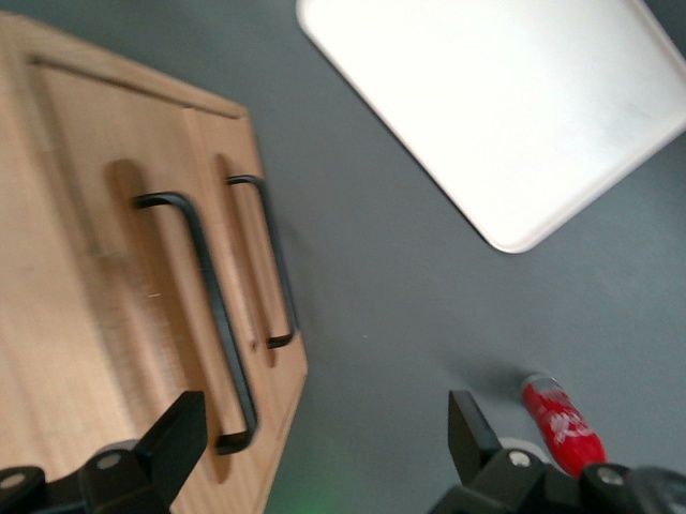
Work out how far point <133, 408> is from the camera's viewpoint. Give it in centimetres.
19.9

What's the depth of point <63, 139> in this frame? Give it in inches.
7.4

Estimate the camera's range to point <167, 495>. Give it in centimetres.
11.4

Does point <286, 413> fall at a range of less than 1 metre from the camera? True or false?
True.

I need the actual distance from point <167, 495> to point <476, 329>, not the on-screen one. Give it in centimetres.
47.5

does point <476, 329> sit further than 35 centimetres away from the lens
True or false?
True.

